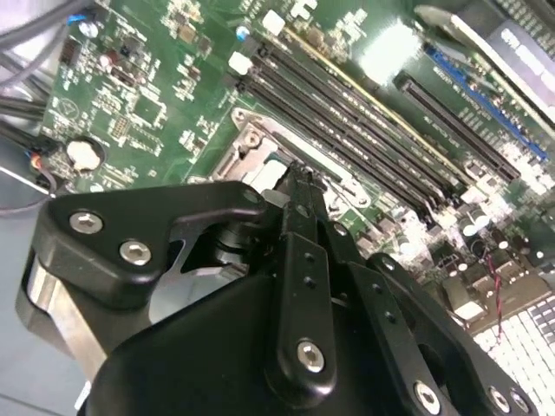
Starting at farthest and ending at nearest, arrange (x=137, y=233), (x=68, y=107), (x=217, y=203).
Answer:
(x=68, y=107) > (x=217, y=203) > (x=137, y=233)

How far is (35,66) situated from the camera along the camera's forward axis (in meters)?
0.146

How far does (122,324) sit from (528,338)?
23.6 cm

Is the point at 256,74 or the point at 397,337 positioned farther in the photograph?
the point at 256,74

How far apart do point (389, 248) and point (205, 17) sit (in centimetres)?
18.1

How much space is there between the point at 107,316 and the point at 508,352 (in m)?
0.238

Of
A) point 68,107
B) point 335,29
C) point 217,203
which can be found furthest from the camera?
point 68,107

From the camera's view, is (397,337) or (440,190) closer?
(397,337)

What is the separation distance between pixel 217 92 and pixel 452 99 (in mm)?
126

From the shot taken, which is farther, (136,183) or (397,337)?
(136,183)

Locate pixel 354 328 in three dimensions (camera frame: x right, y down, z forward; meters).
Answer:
(0.019, 0.030, 0.084)

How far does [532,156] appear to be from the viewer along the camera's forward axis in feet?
0.640

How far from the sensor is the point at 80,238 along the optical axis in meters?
0.066

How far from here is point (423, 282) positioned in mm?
258

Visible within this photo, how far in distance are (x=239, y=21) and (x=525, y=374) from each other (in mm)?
250

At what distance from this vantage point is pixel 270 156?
0.666 ft

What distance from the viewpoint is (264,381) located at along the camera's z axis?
61 mm

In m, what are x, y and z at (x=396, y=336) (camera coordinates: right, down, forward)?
(0.027, 0.029, 0.076)

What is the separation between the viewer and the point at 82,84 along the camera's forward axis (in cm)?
19.2

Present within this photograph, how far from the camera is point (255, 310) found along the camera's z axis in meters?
0.076

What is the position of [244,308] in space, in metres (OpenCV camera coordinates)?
(-0.007, 0.022, 0.075)

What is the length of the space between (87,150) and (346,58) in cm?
16.1

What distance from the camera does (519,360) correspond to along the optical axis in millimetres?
203
